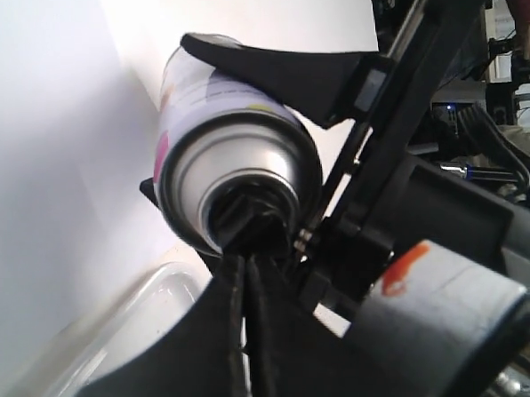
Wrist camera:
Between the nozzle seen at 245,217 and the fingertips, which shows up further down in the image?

The fingertips.

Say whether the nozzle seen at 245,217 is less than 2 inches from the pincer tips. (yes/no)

Yes.

